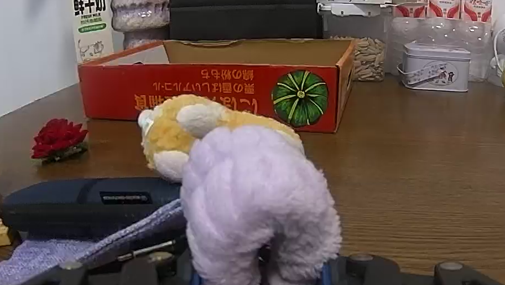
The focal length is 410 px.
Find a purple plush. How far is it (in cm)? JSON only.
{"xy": [252, 191], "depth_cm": 9.5}
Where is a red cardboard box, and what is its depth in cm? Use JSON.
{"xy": [298, 83], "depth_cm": 41.4}
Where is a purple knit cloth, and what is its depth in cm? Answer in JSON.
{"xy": [34, 255], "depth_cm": 21.6}
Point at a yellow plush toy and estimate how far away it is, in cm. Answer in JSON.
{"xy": [181, 120], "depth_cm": 22.4}
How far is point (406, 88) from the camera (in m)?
0.605
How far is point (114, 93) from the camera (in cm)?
48.3
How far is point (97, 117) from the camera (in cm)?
50.6
